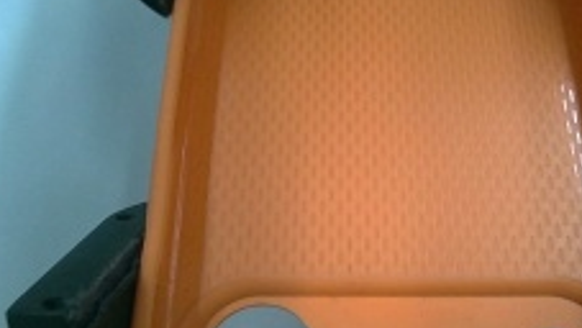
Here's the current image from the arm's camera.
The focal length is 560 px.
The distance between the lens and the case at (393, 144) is 3 in.
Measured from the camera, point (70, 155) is 7 in away.
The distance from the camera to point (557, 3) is 4 in.
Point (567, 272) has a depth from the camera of 3 in.
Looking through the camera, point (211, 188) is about 3 in away.
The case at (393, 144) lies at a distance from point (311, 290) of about 1 in.
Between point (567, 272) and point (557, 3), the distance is 2 in.
